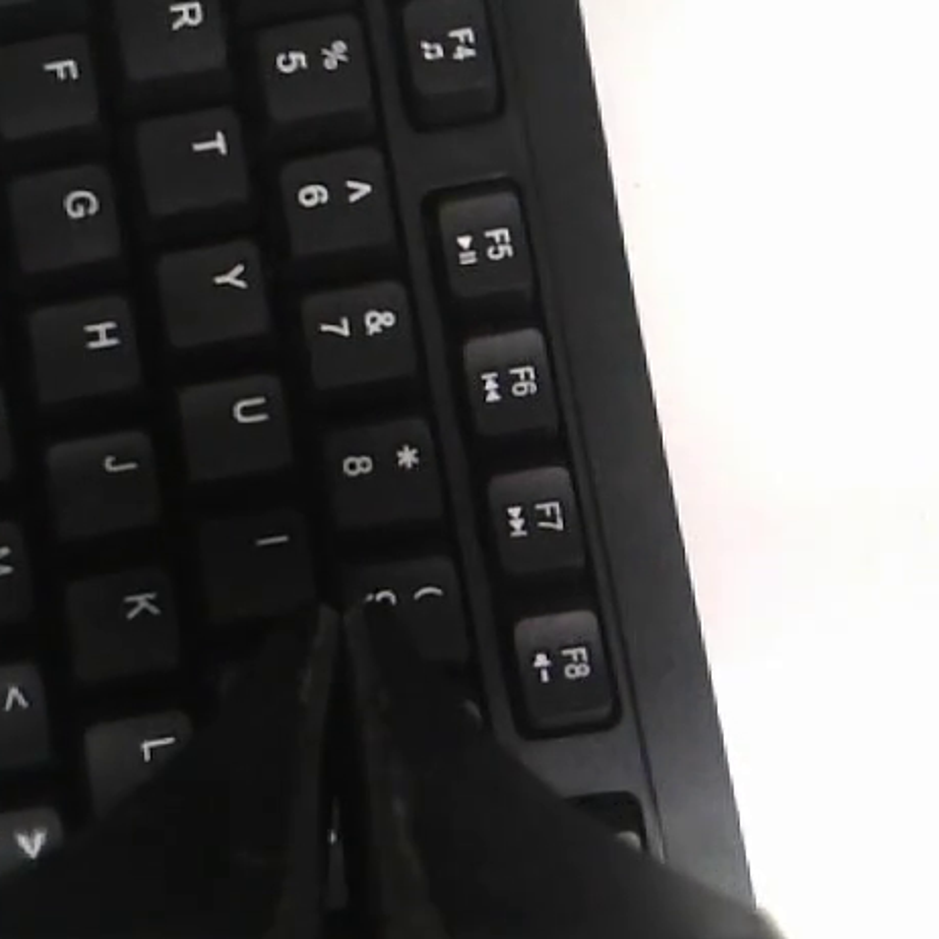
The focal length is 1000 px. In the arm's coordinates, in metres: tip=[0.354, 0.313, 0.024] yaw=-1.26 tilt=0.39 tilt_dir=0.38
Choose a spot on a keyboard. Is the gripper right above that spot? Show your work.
Keyboard: at (153, 330)
Where the gripper would land: (338, 704)
Gap right in the image ≈ -0.027 m
Gap up in the image ≈ 0.050 m
Image right, in the arm's axes = (cos(yaw), sin(yaw)) = (cos(-1.26), sin(-1.26)) = (0.306, -0.952)
Image up, in the arm's axes = (-sin(yaw), cos(yaw)) = (0.952, 0.306)
Move = gap right · image right + gap up · image up = -0.027 · (0.306, -0.952) + 0.050 · (0.952, 0.306) = (0.039, 0.041) m
New position = tip + move = (0.354, 0.313) + (0.039, 0.041) = (0.393, 0.354) m
Distance to move = √(0.039² + 0.041²) = 0.057 m
Lined up (within 0.02 m)? 0.057 ≥ 0.02, so no
